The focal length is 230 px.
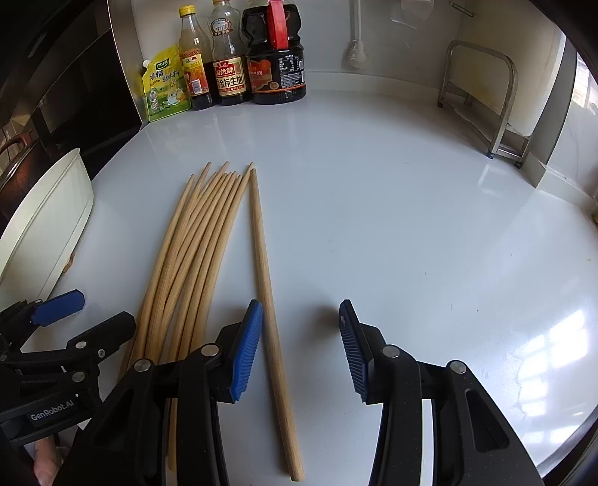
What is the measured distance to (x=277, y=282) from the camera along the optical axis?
0.143 metres

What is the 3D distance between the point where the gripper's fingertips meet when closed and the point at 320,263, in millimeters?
39

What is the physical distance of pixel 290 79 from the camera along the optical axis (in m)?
0.300

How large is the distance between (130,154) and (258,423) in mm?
443

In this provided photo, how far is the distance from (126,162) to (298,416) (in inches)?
16.71

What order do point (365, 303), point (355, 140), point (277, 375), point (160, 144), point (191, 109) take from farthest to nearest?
1. point (191, 109)
2. point (160, 144)
3. point (355, 140)
4. point (365, 303)
5. point (277, 375)

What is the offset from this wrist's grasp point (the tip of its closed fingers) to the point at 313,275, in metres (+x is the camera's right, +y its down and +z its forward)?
(0.007, -0.024, 0.016)

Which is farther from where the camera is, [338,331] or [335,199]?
[335,199]

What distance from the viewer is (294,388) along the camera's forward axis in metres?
0.107

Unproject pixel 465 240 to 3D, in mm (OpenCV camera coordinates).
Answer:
(136, -12, 153)

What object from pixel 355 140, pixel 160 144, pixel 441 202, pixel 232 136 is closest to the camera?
pixel 441 202

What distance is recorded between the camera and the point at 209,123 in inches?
12.30

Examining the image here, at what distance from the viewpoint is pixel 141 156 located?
28.0 cm

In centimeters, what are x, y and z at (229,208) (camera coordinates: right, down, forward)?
(-5.8, -3.8, 17.9)

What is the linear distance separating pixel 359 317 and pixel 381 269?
37mm

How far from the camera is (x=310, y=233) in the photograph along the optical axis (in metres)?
0.165

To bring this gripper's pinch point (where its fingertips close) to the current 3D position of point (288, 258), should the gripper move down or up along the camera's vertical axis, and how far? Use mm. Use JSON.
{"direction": "up", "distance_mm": 34}

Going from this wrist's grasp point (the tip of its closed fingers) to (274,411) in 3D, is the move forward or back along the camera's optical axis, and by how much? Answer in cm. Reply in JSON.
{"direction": "back", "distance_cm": 3.0}

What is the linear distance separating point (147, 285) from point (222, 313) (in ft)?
0.233

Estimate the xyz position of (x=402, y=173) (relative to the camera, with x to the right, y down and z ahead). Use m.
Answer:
(0.101, -0.082, 0.203)

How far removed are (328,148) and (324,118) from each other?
9.4cm

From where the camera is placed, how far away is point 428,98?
1.141 ft

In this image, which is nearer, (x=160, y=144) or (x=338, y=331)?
(x=338, y=331)

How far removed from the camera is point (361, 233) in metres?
0.162

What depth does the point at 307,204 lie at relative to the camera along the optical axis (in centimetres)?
18.2

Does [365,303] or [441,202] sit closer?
[365,303]

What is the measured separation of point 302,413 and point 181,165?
0.281 meters
